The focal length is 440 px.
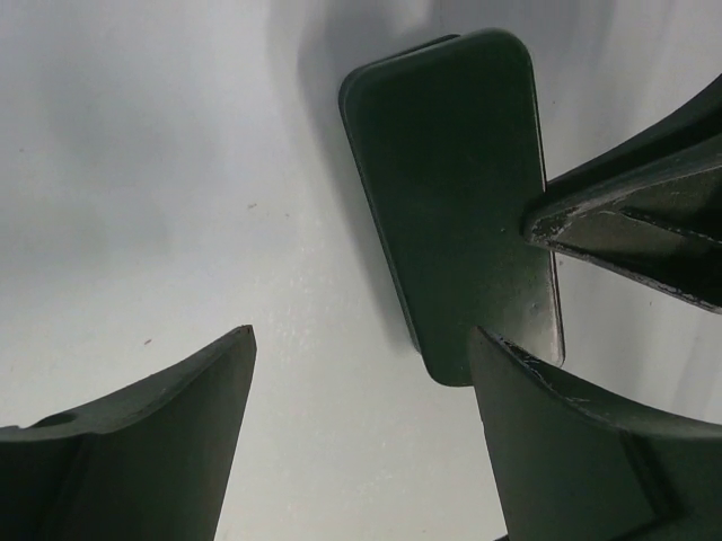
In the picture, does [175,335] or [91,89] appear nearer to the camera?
[91,89]

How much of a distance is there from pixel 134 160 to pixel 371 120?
8.9 cm

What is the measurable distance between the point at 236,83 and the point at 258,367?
12.5cm

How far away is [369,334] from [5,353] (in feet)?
0.507

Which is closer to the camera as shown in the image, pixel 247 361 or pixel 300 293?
pixel 247 361

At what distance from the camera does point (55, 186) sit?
5.95 inches

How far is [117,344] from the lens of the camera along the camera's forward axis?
0.578 ft

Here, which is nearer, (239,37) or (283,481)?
(239,37)

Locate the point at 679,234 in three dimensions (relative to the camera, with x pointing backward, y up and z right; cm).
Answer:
(-16.8, 1.5, 12.1)

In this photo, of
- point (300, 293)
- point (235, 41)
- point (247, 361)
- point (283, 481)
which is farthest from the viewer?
point (283, 481)

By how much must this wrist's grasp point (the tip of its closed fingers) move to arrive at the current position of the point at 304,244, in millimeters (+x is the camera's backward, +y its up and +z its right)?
(-54, 32, -26)

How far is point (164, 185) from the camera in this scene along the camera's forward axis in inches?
6.60

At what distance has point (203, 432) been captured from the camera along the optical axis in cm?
10.2

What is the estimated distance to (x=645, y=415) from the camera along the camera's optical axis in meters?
0.074

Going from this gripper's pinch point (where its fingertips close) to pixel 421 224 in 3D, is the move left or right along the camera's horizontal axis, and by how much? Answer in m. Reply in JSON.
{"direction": "right", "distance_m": 0.026}

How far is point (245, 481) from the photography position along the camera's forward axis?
0.742 feet

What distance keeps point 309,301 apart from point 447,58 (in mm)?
121

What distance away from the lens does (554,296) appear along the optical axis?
214 millimetres

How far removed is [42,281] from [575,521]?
17.8cm

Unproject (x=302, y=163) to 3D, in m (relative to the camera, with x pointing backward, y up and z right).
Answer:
(-0.192, 0.048, -0.027)

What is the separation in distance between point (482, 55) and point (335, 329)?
0.457 feet

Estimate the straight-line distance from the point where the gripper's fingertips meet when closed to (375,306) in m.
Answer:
0.084

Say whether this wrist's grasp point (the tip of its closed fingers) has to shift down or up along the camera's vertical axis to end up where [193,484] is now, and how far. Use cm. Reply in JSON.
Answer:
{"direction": "down", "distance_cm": 2.9}

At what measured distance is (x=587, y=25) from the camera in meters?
0.248

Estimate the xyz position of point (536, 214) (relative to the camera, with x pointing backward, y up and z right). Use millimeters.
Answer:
(-182, 25, 71)

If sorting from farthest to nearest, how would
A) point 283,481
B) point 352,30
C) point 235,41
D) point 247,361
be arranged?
1. point 283,481
2. point 352,30
3. point 235,41
4. point 247,361

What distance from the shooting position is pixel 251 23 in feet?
0.544
